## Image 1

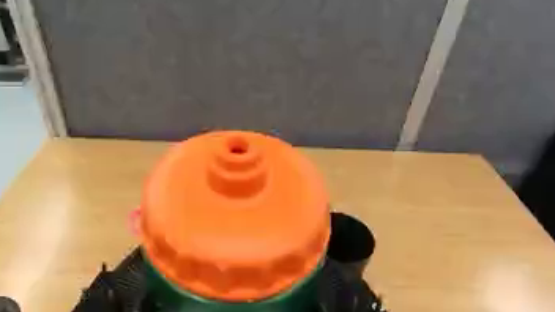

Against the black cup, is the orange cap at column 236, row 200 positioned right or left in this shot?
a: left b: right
a: left
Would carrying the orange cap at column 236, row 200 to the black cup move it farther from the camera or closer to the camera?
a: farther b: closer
a: farther
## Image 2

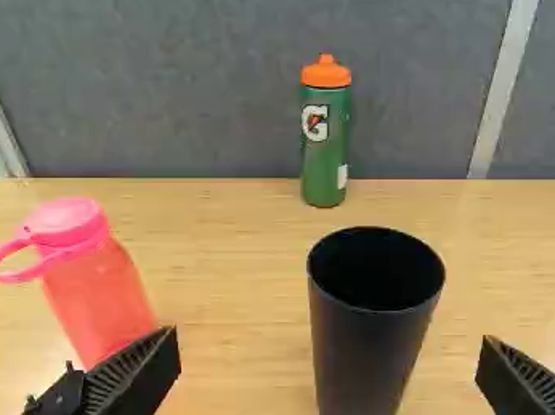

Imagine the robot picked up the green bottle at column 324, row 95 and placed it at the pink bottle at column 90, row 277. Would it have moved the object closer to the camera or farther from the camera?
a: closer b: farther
a: closer
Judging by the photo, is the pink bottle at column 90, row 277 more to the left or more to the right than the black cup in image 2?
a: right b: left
b: left
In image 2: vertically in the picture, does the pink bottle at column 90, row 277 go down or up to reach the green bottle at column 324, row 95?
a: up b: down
a: up
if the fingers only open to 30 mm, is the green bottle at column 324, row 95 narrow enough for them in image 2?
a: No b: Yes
a: No
